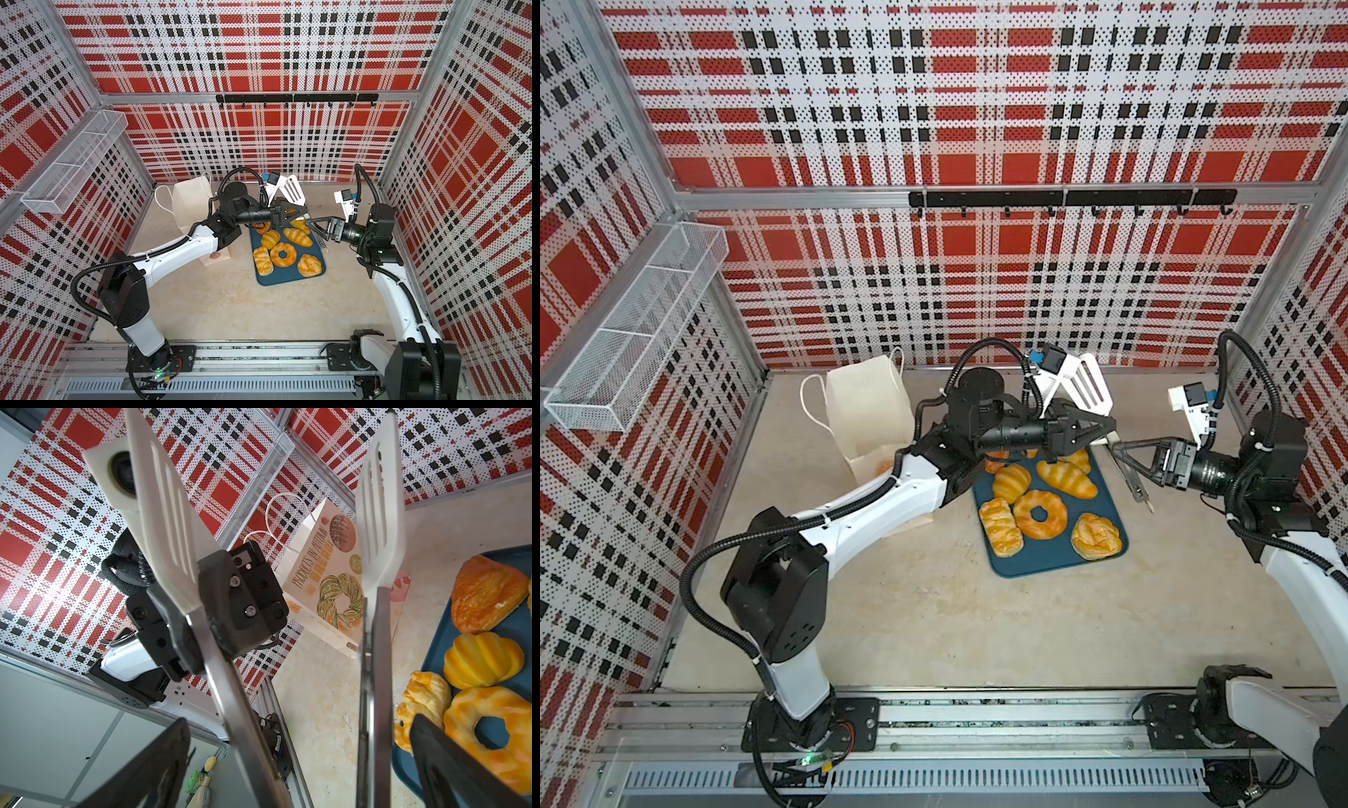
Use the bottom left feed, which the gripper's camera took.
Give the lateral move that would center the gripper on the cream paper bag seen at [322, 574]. right 5.1 centimetres
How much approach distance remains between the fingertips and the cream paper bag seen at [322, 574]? 32.8 centimetres
